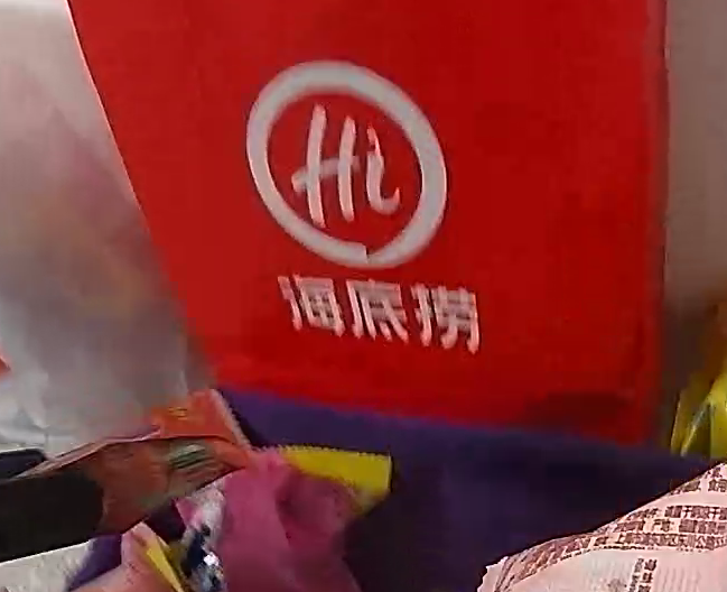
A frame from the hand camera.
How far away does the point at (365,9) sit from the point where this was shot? approximately 21.2 centimeters
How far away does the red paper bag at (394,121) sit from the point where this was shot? approximately 23.3 centimeters
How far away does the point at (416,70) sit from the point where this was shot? approximately 21.7 centimeters
